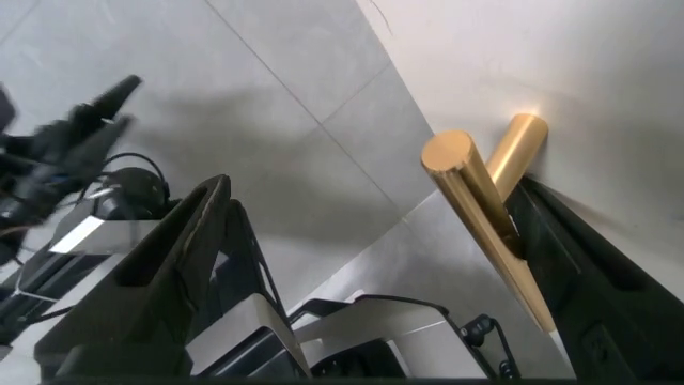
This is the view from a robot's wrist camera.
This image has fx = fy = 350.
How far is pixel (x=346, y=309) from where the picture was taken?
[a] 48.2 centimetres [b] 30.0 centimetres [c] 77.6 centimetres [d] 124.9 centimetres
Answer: c
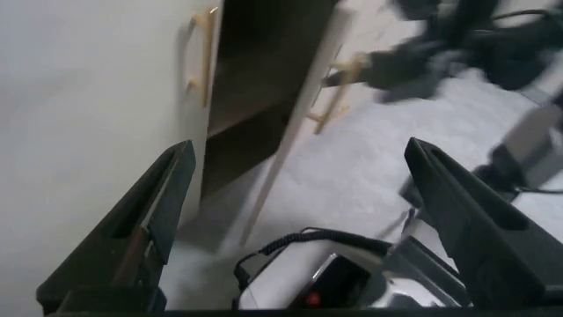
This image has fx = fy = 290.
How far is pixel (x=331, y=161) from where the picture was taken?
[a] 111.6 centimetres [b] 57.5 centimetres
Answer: a
